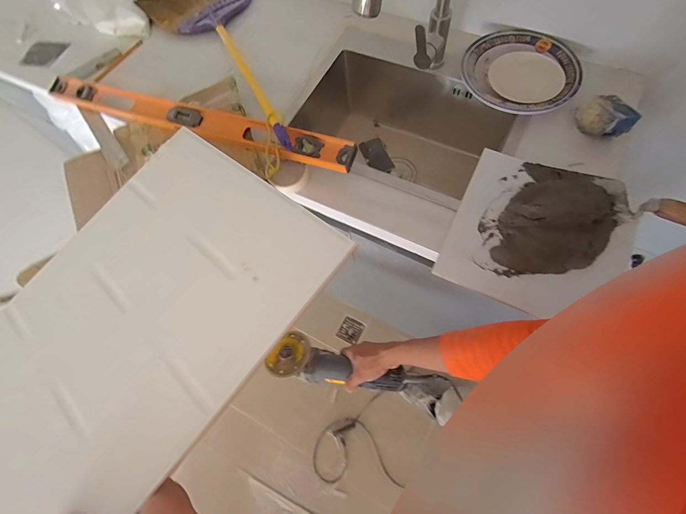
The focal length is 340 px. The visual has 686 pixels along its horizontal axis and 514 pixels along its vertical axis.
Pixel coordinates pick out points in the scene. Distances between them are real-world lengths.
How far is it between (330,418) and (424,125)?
1201 millimetres

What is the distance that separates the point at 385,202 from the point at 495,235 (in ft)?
0.70

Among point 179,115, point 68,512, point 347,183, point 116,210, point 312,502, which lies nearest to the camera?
point 68,512

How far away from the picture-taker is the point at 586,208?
57.7cm

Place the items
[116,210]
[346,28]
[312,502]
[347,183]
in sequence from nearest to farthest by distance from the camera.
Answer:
[116,210], [347,183], [346,28], [312,502]

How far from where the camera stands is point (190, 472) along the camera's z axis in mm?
1289

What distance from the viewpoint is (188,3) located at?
1004 millimetres

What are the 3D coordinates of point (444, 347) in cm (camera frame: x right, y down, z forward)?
(16.1, 14.4, 53.4)

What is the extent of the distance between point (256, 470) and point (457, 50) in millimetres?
1605

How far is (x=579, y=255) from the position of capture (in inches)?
22.43

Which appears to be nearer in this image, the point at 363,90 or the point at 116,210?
the point at 116,210

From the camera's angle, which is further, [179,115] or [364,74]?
[364,74]

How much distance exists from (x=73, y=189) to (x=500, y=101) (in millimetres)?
1002

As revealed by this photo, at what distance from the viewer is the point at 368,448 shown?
1.35m

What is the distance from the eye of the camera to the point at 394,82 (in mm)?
893

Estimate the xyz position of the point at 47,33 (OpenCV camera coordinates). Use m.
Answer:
(-0.900, -0.682, 1.023)

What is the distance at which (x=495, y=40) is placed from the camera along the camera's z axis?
2.603ft

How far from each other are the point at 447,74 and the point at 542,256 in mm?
508

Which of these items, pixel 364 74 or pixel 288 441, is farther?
pixel 288 441

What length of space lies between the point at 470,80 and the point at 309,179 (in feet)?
1.39

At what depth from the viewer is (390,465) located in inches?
52.83

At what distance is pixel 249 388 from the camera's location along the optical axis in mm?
1451

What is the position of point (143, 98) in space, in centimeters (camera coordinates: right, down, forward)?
(-46.0, -36.7, 77.7)
